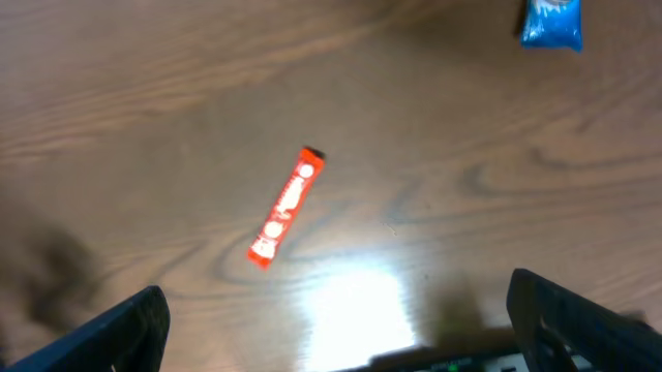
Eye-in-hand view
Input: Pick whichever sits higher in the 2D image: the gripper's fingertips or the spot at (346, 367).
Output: The gripper's fingertips
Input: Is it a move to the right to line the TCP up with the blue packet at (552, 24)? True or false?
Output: True
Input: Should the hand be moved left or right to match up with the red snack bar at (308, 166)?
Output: Left
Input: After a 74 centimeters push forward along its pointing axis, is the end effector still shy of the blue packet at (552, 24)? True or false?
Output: False
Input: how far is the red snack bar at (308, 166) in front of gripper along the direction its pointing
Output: 11.9 inches
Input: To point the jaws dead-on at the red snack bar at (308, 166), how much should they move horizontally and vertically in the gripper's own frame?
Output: 1.0 inches to the left / 3.0 inches down
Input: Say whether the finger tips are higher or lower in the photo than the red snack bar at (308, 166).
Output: Lower
